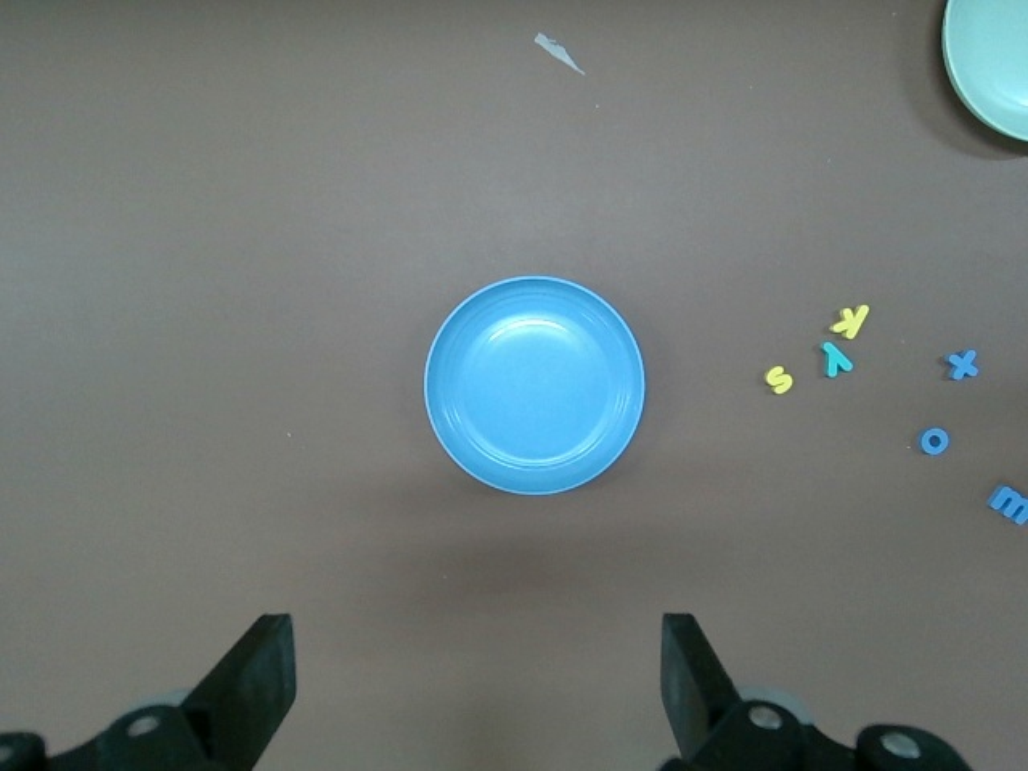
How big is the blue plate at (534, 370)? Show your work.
Real size ≈ 19.5 cm
Edge pixels: (424, 385), (643, 385)
Size in pixels = 643 − 424 = 219 px
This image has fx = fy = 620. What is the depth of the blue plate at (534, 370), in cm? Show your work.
Distance = focal length × real size / size in pixels = 620 × 19.5 / 219 = 55.2 cm
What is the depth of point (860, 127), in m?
0.548
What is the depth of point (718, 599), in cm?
59.5
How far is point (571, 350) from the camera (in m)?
0.566
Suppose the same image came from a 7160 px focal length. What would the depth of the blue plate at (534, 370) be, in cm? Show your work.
Distance = focal length × real size / size in pixels = 7160 × 19.5 / 219 = 637.5 cm
